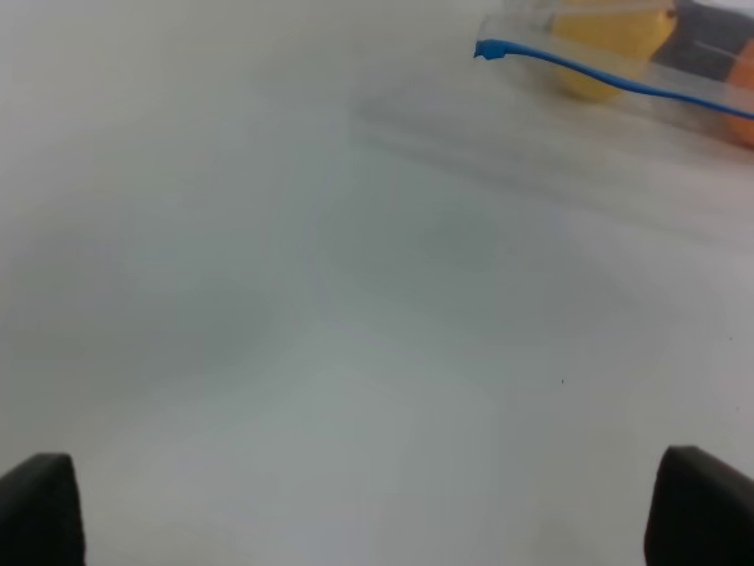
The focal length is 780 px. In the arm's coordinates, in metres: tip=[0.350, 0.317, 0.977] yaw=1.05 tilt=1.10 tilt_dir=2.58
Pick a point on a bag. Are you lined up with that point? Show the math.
Bag: pixel (625, 66)
Spot straight below the gripper: below the image
Offset right in the image ~ 0.176 m
Offset up in the image ~ 0.356 m
Image right, in the arm's axes = (cos(yaw), sin(yaw)) = (cos(1.05), sin(1.05)) = (0.498, 0.867)
Image up, in the arm's axes = (-sin(yaw), cos(yaw)) = (-0.867, 0.498)
Move = offset right * image right + offset up * image up = 0.176 * (0.498, 0.867) + 0.356 * (-0.867, 0.498) = (-0.221, 0.330) m
New position = tip + move = (0.350, 0.317) + (-0.221, 0.330) = (0.129, 0.647) m
Distance to move = sqrt((-0.221)**2 + 0.330**2) = 0.397 m
Lined up (within 0.02 m)? 0.397 >= 0.02, so no
